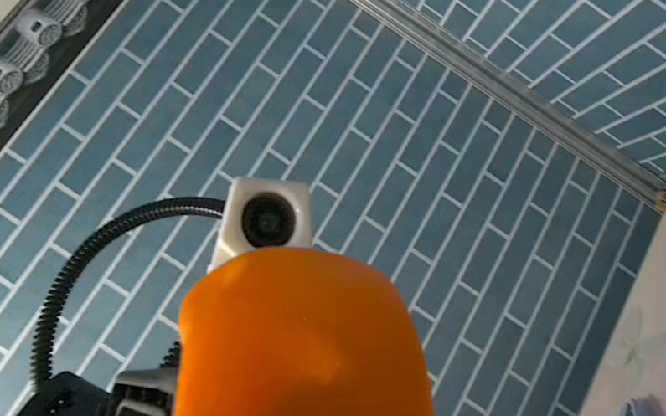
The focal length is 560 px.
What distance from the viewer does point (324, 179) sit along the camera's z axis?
82.0cm

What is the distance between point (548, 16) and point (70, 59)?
64.4 cm

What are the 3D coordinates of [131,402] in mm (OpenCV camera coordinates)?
(-58, 53, 182)

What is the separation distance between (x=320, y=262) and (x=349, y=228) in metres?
0.693

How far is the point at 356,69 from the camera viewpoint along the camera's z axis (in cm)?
84.0

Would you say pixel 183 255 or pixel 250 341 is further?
pixel 183 255

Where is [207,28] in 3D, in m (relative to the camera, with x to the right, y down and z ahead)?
(-0.179, -0.246, 0.828)

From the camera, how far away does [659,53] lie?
1.951 feet

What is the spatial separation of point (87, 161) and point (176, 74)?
159mm

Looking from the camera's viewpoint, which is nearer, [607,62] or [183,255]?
[607,62]

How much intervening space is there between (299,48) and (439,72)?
0.216m

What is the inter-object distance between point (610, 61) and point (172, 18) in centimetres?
60.5

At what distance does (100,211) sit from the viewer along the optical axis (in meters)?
0.792

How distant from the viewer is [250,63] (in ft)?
2.717

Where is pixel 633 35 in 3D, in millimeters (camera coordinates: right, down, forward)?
(343, -184, 595)

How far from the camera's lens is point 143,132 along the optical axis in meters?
0.807

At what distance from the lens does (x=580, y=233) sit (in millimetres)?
841

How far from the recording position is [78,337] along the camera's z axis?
0.774 m

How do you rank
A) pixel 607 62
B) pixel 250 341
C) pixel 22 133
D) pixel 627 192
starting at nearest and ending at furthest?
pixel 250 341, pixel 607 62, pixel 22 133, pixel 627 192

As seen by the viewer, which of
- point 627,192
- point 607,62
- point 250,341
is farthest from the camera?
point 627,192

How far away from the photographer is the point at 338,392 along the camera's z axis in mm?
104

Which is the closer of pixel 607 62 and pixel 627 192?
pixel 607 62

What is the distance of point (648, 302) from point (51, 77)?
85.0 centimetres
